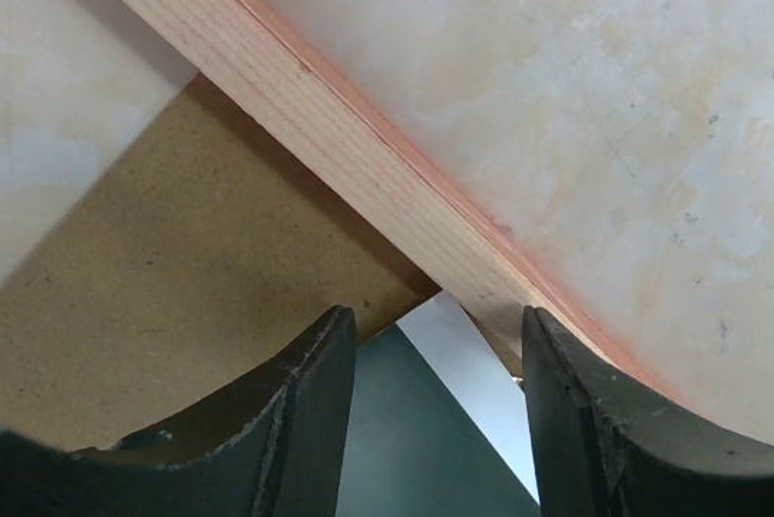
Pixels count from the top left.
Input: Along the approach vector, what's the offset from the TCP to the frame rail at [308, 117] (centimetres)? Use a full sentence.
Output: In the gripper's forward direction, the gap from the tips to the frame rail at [308, 117] measures 1.9 centimeters.
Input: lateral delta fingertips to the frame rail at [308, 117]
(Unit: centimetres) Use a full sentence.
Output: The off-center distance of the frame rail at [308, 117] from the gripper centerline is 2.6 centimeters left.
